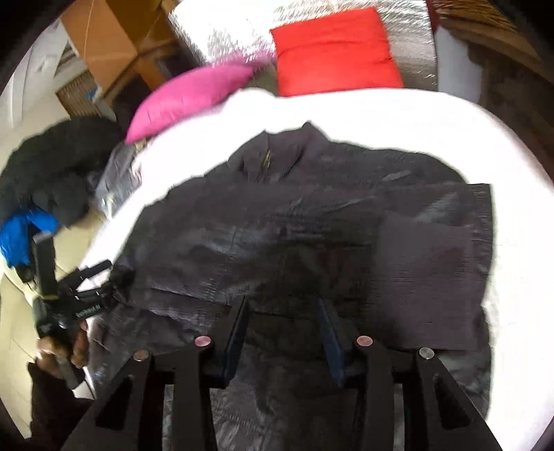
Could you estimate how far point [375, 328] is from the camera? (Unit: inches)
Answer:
4.8 inches
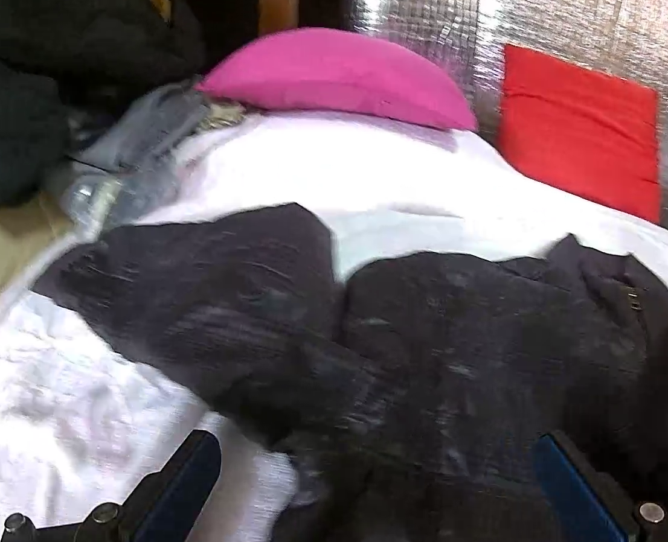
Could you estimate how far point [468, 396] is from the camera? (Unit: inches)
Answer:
7.9 inches
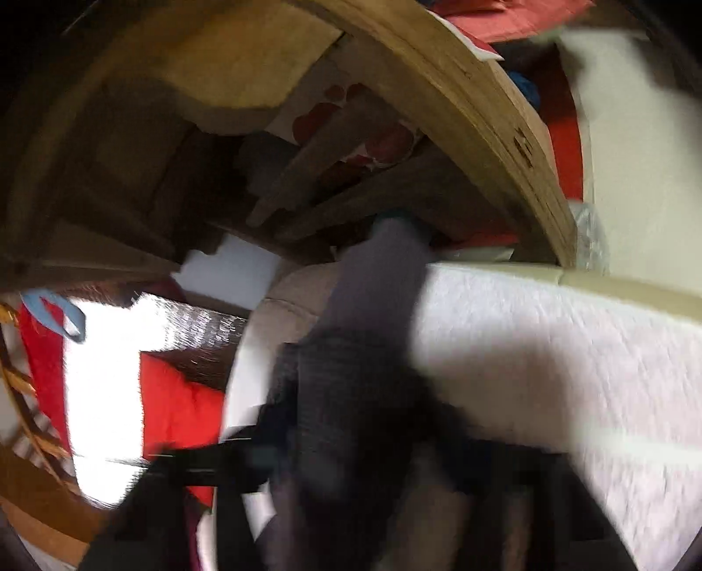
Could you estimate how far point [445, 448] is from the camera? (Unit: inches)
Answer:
3.0 inches
